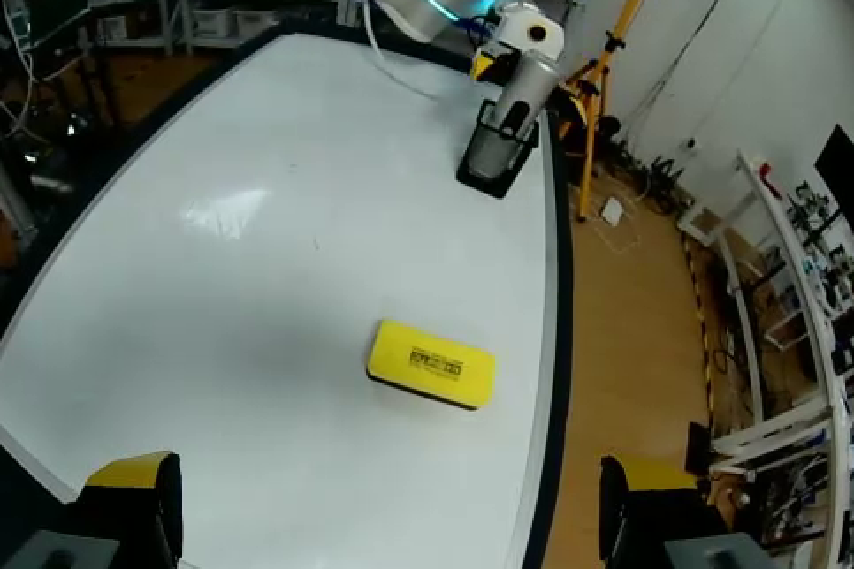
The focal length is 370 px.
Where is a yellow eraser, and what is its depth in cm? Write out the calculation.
Position in the image: (435, 366)
Edges: (374, 347), (491, 385)
Apparent span = sqrt((491 - 374)**2 + (385 - 347)**2) = 123 px
Real span ~ 10.6 cm
Depth = focal length * real span / apparent span = 370 * 10.6 / 123 = 31.9 cm
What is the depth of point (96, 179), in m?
0.375
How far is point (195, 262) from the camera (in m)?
0.346
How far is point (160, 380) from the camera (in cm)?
28.0
